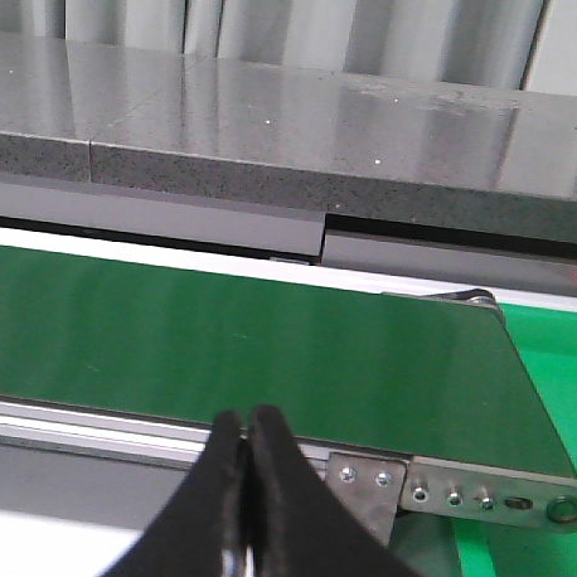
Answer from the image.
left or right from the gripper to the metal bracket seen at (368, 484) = right
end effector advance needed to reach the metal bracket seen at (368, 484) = 13.1 cm
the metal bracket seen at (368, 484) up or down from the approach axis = down
